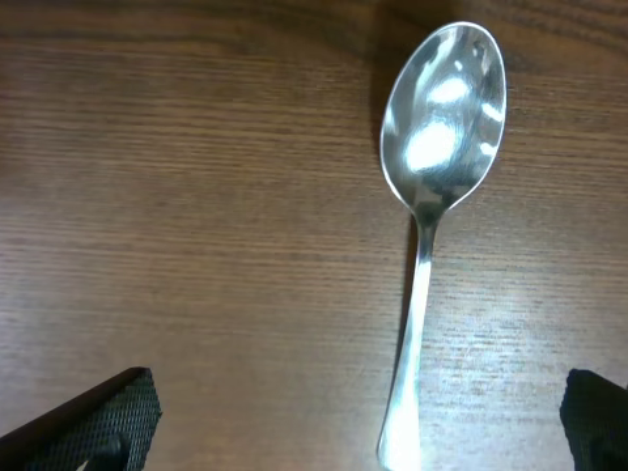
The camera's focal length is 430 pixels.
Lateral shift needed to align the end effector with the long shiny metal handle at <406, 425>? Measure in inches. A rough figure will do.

Best guess: 1in right.

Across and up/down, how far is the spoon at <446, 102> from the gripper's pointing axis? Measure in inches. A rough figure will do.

Go 1in right and 2in up.

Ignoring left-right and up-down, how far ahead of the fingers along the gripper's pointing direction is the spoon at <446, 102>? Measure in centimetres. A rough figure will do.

Estimated 6cm.

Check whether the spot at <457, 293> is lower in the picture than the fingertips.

No.

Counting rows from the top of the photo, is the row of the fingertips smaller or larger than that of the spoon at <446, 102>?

The row number is larger for the fingertips.

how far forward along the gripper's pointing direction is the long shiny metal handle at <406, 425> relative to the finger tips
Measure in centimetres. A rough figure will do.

About 7cm.

